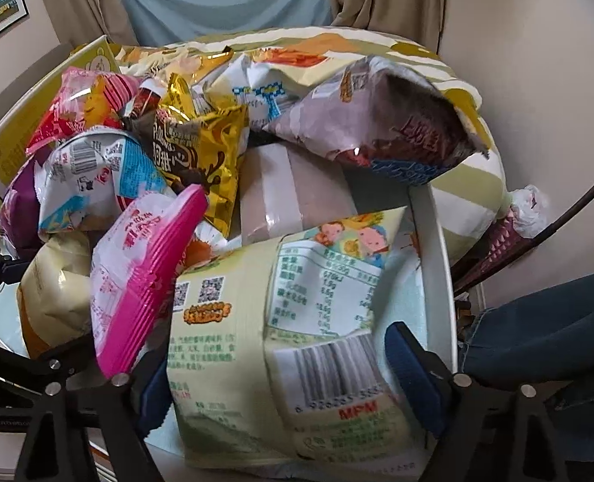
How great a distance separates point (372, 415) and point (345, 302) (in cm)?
3.7

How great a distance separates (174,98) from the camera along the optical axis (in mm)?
155

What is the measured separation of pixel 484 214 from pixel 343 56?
2.105ft

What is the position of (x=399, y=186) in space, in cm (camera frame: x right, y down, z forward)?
(6.8, -3.7, 16.3)

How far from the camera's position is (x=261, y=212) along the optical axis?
0.141 meters

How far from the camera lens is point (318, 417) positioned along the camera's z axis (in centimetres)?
6.3

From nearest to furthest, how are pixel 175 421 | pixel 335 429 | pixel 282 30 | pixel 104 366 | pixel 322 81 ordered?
pixel 335 429 < pixel 104 366 < pixel 175 421 < pixel 322 81 < pixel 282 30

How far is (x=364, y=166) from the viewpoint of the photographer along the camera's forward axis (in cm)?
11.7

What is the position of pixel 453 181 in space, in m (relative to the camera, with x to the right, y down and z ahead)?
(0.303, -0.119, 0.437)

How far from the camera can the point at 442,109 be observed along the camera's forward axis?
0.283ft

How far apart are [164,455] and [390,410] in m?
0.121

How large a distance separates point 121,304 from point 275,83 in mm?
174

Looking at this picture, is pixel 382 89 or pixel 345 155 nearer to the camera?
pixel 382 89

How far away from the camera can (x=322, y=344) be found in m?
0.071

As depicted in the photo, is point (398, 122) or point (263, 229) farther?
point (263, 229)

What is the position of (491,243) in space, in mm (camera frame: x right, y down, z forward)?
(564, 0, 611)

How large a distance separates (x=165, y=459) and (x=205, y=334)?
95 mm

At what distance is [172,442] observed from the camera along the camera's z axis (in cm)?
9.9

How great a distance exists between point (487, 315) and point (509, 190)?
20.98 inches

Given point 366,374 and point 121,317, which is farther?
point 121,317

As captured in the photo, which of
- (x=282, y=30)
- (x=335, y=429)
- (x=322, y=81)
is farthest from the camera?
(x=282, y=30)

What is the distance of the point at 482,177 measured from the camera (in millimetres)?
427

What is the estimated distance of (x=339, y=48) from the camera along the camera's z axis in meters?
0.722
